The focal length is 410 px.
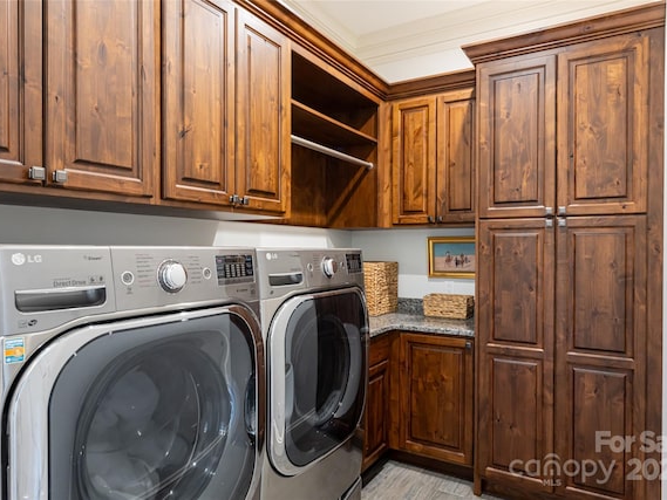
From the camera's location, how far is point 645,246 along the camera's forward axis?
201 cm

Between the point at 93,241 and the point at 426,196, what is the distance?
6.72ft

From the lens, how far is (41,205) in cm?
149

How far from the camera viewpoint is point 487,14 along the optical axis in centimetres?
294

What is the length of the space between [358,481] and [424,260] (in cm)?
166

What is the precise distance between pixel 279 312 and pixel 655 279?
1.85 m

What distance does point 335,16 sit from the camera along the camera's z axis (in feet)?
10.1

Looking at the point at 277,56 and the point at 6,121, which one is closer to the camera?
the point at 6,121

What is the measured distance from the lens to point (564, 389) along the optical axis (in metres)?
2.19

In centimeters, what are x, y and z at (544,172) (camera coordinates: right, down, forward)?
(116, -42, 224)

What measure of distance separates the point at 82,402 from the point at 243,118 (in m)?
1.29

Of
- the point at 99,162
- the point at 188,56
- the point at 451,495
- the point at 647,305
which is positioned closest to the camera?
the point at 99,162

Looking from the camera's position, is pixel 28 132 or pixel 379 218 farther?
pixel 379 218

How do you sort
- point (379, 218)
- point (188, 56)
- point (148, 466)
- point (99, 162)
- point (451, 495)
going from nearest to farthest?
point (148, 466) → point (99, 162) → point (188, 56) → point (451, 495) → point (379, 218)

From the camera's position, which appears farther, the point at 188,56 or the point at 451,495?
the point at 451,495

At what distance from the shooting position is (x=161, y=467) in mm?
1113

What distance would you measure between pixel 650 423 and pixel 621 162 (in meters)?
1.31

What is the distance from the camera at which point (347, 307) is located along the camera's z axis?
1872mm

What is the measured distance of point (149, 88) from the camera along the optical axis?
1.42 metres

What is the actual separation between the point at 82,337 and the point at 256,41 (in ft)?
4.97

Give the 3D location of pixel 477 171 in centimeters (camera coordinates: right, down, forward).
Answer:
(85, -46, 242)

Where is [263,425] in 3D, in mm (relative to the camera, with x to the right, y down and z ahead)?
(-237, 593, 1394)

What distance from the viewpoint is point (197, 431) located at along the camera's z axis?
3.96 ft
